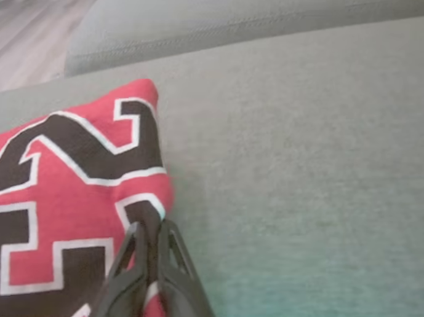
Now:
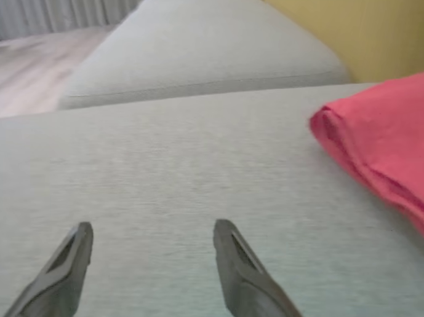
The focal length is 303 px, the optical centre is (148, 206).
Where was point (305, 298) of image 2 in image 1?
out of view
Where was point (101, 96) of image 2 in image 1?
[114, 52]
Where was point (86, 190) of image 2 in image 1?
hidden
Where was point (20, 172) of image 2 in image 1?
hidden
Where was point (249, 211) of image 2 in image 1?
[379, 283]
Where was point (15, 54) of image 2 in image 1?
[22, 6]
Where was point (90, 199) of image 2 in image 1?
hidden
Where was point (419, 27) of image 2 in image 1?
out of view
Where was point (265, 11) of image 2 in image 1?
out of view
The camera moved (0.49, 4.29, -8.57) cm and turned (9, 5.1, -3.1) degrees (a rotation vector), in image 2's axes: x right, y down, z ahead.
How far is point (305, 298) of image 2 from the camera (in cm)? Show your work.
Match in image 1: out of view, so can't triangulate
Estimated depth ≈ 14.2 cm
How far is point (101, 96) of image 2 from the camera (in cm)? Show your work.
Match in image 1: (114, 52)
Lens distortion: small
Corrected for the turn = (114, 52) rotated by (-9, -5.1, 3.1) degrees = (96, 104)
Shift in y = 104 − 96 = 8 px, too small to triangulate
Estimated depth ≈ 54.9 cm
